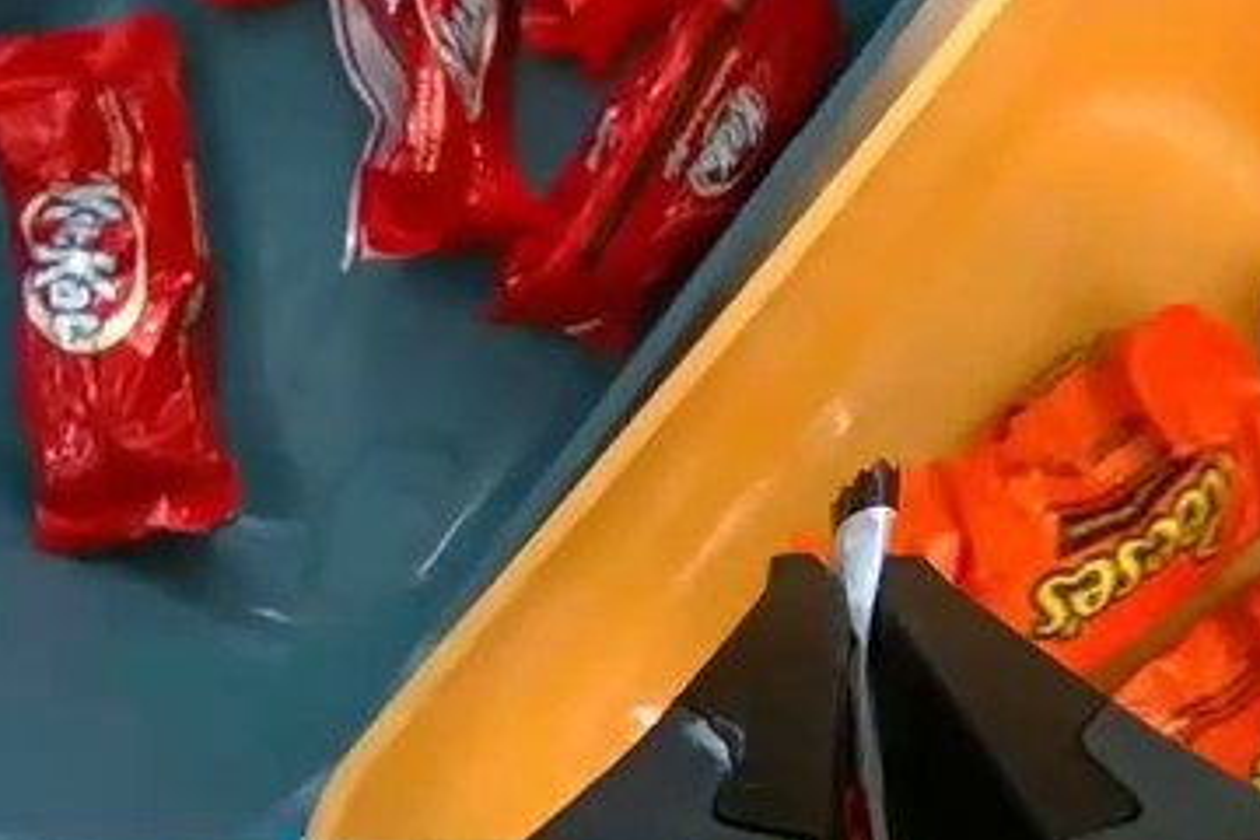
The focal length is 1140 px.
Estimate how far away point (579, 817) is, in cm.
6.0
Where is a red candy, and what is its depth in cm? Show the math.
Location: (68, 96)
Endpoints: (63, 32), (137, 538)
Apparent size = sqrt((137 - 63)^2 + (538 - 32)^2) = 511 px
Actual size ≈ 8.7 cm
Depth = focal length * actual size / apparent size = 1140 * 8.7 / 511 = 19.4 cm
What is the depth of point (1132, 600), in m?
0.18
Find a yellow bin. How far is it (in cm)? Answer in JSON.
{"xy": [1244, 96], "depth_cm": 19.6}
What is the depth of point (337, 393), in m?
0.20
